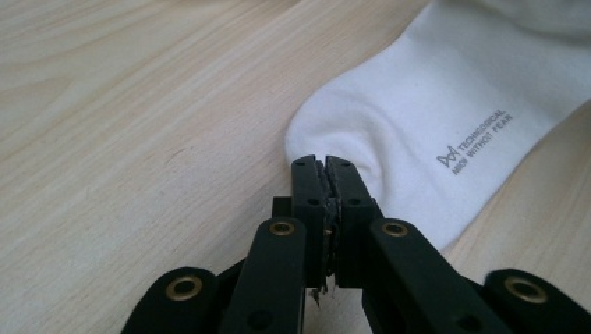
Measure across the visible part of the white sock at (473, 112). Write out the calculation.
Physical size: about 8.0 cm
Edge pixels: (397, 40), (521, 158)
Size in pixels = sqrt((521 - 397)^2 + (158 - 40)^2) = 171 px
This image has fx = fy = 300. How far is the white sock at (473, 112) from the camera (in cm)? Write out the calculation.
Depth = focal length * physical size / size in pixels = 300 * 8.0 / 171 = 14.0 cm
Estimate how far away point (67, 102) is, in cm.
12.2
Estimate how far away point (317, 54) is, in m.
0.15
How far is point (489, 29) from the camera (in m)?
0.16
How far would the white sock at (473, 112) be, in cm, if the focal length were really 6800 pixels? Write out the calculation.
Depth = focal length * physical size / size in pixels = 6800 * 8.0 / 171 = 318.1 cm
